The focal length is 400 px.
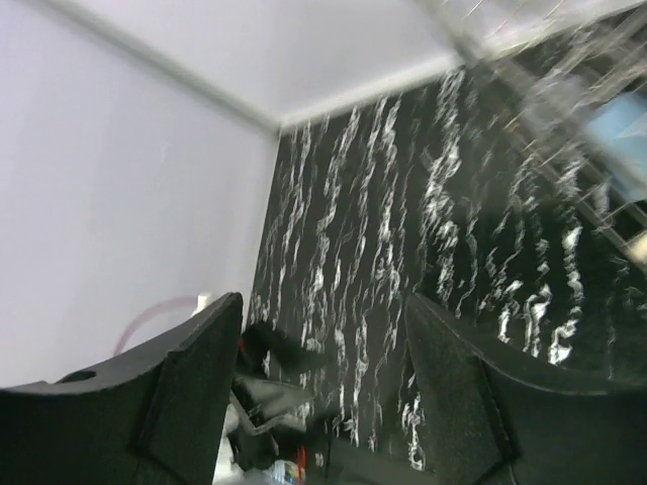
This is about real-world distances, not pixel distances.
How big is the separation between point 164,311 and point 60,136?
0.423m

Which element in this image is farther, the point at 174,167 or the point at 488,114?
the point at 174,167

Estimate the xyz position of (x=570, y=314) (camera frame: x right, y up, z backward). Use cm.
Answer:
(32.3, -9.0, -52.1)

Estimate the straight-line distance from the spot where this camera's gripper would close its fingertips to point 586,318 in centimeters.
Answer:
49.8

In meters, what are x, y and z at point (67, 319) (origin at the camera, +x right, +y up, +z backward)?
(-0.517, -0.145, -0.778)

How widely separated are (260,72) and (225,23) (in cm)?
15.3

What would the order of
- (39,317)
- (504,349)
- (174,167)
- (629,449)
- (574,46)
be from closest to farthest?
(629,449) < (504,349) < (574,46) < (39,317) < (174,167)

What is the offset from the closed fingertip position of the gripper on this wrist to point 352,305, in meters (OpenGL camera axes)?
(0.050, -0.096, -0.627)

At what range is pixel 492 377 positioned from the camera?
7.1 cm

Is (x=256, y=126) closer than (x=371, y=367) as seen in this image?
No

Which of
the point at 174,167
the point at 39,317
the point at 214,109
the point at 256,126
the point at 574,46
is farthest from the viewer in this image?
the point at 256,126

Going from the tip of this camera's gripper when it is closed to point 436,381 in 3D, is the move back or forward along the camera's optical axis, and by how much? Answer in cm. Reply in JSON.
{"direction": "back", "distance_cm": 4.3}

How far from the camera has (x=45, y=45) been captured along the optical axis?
75.7 centimetres

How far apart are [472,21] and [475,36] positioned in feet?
0.121

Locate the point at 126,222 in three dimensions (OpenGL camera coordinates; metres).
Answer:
(-0.439, 0.053, -0.861)

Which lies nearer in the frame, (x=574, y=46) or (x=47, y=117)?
(x=574, y=46)

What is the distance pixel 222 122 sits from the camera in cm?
103.5

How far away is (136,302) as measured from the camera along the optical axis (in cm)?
87.4

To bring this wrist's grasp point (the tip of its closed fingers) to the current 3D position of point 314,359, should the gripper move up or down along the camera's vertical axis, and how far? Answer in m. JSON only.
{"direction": "down", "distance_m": 0.136}

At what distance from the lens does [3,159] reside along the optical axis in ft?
2.324

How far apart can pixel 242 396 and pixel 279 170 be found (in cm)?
70.9

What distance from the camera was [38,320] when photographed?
0.744 metres

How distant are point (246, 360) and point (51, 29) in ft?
2.488

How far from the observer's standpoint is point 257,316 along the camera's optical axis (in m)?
0.967

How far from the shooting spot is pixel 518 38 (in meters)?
0.674

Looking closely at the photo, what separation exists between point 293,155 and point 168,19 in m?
0.400

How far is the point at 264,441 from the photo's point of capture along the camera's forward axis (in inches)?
26.90
